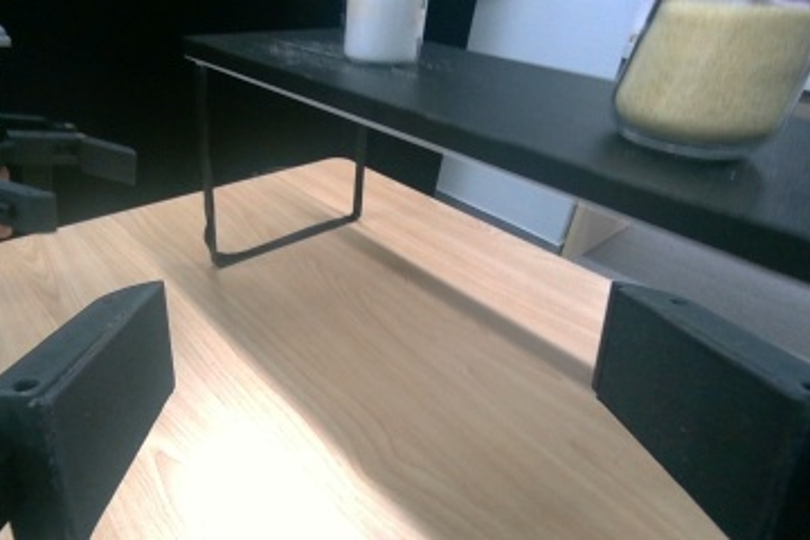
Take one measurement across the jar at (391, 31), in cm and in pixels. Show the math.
True size ~ 6.8 cm
Edge pixels: (345, 31), (421, 31)
Size in the image = 421 - 345 = 76 px
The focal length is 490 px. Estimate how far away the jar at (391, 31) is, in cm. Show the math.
Depth = focal length * true size / size in the image = 490 * 6.8 / 76 = 43.8 cm
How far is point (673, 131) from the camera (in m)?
0.245
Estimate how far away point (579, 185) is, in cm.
23.7
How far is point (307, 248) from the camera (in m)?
0.662
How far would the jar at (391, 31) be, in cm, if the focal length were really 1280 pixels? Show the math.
Depth = focal length * true size / size in the image = 1280 * 6.8 / 76 = 114.5 cm
